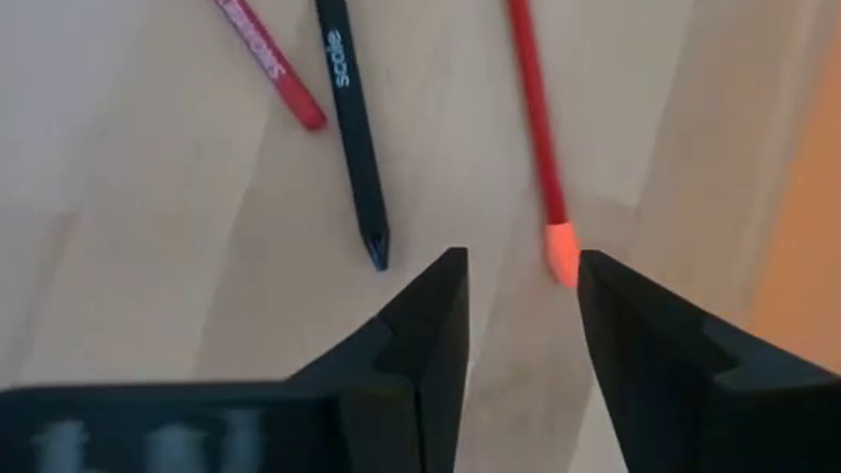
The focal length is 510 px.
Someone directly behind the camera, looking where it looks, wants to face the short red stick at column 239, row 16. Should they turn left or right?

left

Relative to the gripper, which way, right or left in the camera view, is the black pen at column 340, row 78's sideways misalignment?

left

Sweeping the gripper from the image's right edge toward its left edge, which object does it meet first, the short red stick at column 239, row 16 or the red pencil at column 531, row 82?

the red pencil

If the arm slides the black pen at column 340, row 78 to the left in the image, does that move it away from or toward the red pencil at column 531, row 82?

away from

